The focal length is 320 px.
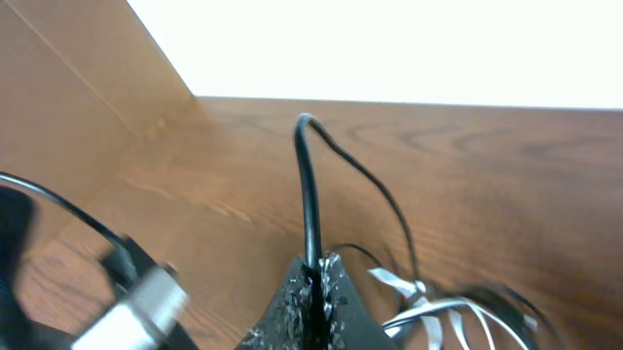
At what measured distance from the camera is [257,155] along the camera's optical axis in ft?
2.303

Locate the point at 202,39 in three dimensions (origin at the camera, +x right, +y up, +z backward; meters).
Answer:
(-0.262, 0.334, -0.779)

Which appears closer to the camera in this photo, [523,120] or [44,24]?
[523,120]

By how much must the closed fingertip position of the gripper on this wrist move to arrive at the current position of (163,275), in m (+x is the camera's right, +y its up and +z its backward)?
(-0.084, -0.024, -0.087)

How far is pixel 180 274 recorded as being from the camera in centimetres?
55.6

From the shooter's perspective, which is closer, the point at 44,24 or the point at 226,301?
the point at 226,301

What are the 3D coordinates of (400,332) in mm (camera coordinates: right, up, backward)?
(112, -194, -382)

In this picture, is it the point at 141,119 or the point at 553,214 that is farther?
the point at 141,119

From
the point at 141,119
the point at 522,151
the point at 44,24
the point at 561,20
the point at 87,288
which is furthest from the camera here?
the point at 141,119

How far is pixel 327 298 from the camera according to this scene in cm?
7.2

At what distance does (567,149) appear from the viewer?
463mm

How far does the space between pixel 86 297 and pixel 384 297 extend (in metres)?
0.558

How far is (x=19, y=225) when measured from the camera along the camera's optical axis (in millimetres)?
179

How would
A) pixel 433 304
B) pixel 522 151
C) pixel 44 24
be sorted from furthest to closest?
pixel 44 24 > pixel 522 151 > pixel 433 304

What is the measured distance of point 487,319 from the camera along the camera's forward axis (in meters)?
0.361

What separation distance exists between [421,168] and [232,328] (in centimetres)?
38.7

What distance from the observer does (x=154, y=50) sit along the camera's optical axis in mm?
873

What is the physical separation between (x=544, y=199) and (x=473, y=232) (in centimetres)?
10.6

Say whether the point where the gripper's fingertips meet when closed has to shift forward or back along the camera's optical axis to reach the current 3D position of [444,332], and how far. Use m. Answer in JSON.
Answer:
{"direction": "forward", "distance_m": 0.272}

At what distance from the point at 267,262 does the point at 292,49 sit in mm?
443

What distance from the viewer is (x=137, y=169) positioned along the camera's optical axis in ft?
2.733

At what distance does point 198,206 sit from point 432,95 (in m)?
0.519

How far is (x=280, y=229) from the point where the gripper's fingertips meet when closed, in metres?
0.457

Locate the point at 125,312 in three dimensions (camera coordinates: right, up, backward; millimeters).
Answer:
(-88, -67, -150)

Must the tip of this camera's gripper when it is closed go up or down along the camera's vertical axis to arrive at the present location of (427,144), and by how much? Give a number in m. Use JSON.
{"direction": "up", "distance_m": 0.087}

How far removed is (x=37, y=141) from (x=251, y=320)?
0.652m

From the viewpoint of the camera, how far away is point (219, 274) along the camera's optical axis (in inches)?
20.78
